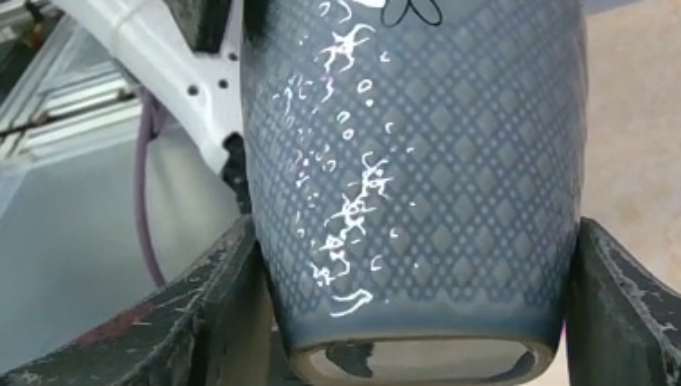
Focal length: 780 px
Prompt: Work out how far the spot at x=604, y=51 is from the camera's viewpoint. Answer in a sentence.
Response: In camera coordinates, the spot at x=604, y=51 has a depth of 66.6 cm.

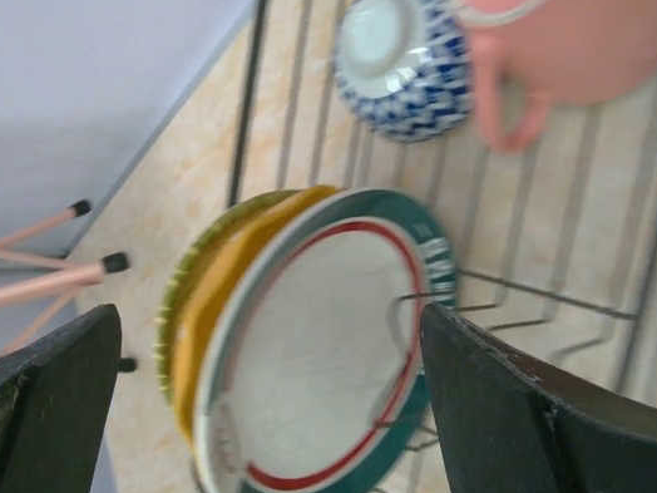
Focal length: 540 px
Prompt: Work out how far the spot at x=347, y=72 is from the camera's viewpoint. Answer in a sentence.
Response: In camera coordinates, the spot at x=347, y=72 has a depth of 35.3 cm.

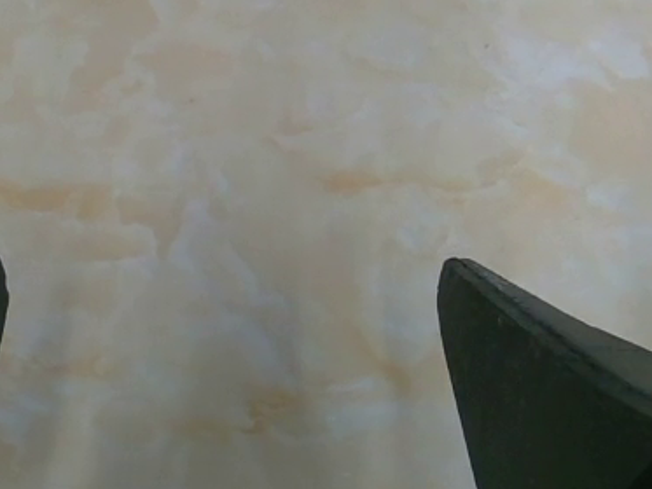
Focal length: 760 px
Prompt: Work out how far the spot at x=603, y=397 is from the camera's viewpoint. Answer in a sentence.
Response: In camera coordinates, the spot at x=603, y=397 has a depth of 9.2 cm.

